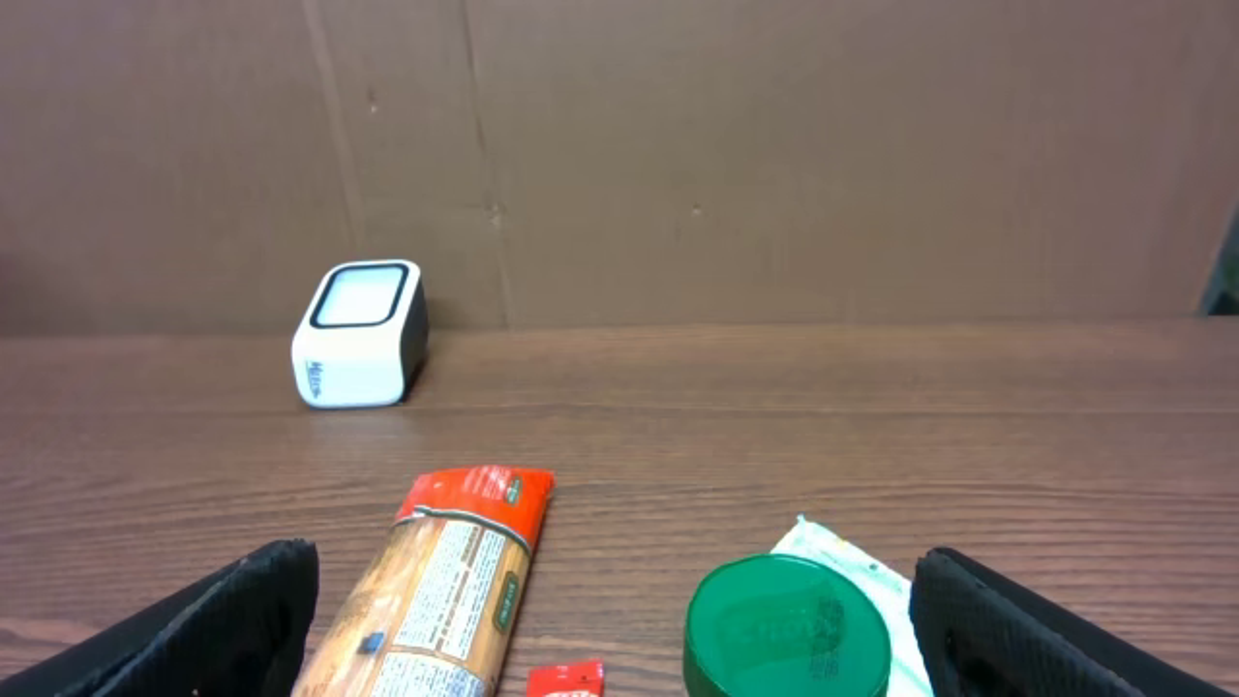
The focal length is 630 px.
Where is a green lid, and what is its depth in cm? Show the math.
Location: (785, 628)
Edge pixels: (686, 625), (883, 625)
Size in pixels = 883 − 686 = 197 px
Physical size ≈ 6.2 cm
Distance from the camera = focal length × physical size ÷ size in pixels = 630 × 6.2 ÷ 197 = 19.8 cm
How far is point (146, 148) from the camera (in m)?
0.622
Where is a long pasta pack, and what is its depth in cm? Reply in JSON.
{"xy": [415, 645], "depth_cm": 26.0}
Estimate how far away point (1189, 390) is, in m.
0.469
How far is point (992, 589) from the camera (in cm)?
7.6
